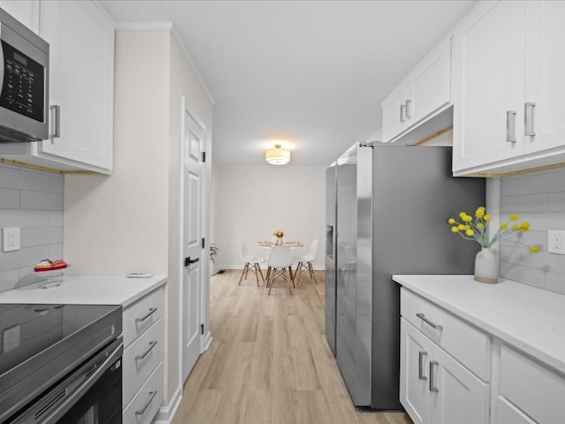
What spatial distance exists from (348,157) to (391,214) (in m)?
0.58

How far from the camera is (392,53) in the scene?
231cm

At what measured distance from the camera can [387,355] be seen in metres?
2.07

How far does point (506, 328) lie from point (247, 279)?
5.57 m

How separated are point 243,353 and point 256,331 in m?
0.59

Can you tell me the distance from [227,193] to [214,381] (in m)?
5.48

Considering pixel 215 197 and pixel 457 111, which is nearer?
pixel 457 111

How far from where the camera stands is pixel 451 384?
144cm

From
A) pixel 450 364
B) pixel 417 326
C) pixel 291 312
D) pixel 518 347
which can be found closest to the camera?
pixel 518 347

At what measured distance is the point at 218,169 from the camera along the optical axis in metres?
7.40

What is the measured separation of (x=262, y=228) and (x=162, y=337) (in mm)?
5691

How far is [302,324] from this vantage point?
3768mm

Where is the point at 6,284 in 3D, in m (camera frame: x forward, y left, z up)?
(1.51, 1.33, -0.35)

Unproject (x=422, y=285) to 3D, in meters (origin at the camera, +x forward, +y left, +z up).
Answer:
(1.78, -0.78, -0.41)

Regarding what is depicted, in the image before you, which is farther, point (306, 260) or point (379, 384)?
point (306, 260)

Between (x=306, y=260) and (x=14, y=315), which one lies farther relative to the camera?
(x=306, y=260)

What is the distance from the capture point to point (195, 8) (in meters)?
1.81

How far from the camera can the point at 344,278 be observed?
2532 mm

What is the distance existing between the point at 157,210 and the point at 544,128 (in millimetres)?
1957

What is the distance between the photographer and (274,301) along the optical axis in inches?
188

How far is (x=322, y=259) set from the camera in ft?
25.2

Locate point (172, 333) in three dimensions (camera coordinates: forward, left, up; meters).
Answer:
(2.06, 0.72, -0.79)

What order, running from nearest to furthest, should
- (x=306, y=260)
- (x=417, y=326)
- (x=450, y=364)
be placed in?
(x=450, y=364) → (x=417, y=326) → (x=306, y=260)
